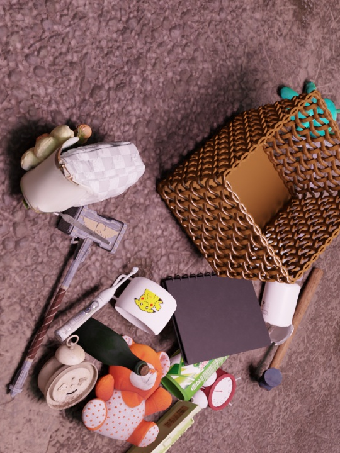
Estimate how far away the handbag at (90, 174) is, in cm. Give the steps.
Edge pixels: (20, 188), (141, 157)
Actual size across the view ≈ 18.5 cm
Apparent size = √((141 - 20)² + (188 - 157)²) = 125 px
Focal length ≈ 580 px
Distance = focal length · actual size / apparent size = 580 · 18.5 / 125 = 85.8 cm
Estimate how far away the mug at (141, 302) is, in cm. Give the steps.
Edge pixels: (123, 289), (168, 322)
Actual size across the view ≈ 9.7 cm
Apparent size = √((168 - 123)² + (322 - 289)²) = 56 px
Distance = focal length · actual size / apparent size = 580 · 9.7 / 56 = 100.5 cm
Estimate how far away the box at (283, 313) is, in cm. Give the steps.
Edge pixels: (283, 282), (272, 343)
Actual size across the view ≈ 13.8 cm
Apparent size = √((283 - 272)² + (343 - 282)²) = 62 px
Distance = focal length · actual size / apparent size = 580 · 13.8 / 62 = 129.1 cm
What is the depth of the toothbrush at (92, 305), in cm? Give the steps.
Edge pixels: (57, 338), (138, 267)
Actual size across the view ≈ 17.8 cm
Apparent size = √((138 - 57)² + (338 - 267)²) = 108 px
Distance = focal length · actual size / apparent size = 580 · 17.8 / 108 = 95.6 cm
